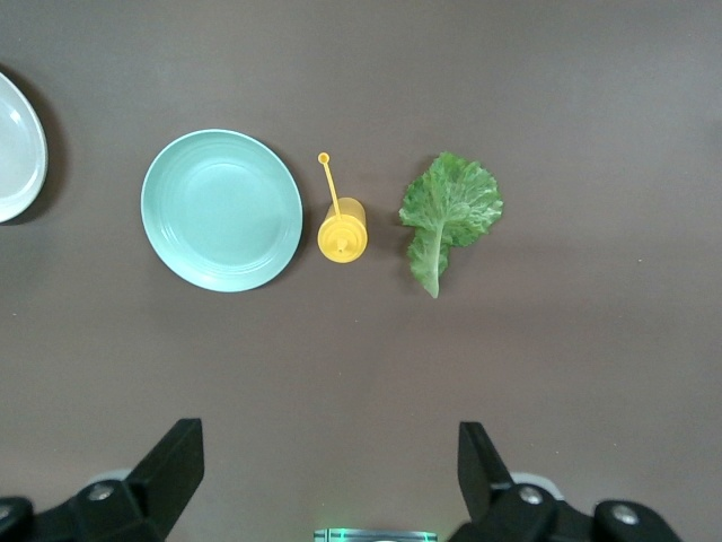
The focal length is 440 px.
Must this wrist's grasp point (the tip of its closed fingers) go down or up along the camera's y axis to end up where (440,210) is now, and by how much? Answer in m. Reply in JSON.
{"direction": "up", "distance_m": 0.136}

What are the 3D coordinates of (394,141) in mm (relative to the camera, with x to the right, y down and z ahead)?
(37, -159, 530)

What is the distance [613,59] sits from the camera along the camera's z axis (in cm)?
50.1

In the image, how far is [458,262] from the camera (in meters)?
0.571

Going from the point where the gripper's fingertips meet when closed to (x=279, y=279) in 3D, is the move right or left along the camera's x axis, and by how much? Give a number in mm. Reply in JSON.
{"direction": "left", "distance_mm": 101}

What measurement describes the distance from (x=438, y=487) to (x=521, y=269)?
1.177 ft

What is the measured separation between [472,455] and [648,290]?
1.862ft

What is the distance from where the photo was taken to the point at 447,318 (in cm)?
59.2

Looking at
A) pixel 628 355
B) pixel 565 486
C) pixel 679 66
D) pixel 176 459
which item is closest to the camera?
pixel 176 459

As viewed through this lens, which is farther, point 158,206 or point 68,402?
point 68,402

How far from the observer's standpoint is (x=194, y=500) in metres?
0.681

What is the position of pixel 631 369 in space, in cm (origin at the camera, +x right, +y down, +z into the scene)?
(37.6, 13.6, 60.8)

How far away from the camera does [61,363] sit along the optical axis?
62.0 centimetres

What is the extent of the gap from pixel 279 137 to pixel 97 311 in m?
0.349

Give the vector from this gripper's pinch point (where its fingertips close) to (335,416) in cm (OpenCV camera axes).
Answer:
(-3.0, 14.9, 47.2)

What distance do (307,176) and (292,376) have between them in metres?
0.279

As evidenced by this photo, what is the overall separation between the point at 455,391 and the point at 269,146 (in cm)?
41.6

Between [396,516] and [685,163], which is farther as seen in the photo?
[396,516]

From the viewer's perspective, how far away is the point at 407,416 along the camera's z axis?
0.634m

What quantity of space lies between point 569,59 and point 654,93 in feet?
0.366

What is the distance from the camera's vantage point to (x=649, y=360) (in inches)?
23.77

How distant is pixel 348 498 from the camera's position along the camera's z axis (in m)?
0.675

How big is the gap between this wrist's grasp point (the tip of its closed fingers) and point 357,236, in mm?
266

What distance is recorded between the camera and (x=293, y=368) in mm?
616

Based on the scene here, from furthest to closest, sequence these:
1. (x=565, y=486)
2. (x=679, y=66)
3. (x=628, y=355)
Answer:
(x=565, y=486)
(x=628, y=355)
(x=679, y=66)

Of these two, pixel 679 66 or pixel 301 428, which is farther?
pixel 301 428

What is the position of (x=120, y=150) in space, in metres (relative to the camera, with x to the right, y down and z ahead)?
(-0.303, -0.152, 0.538)
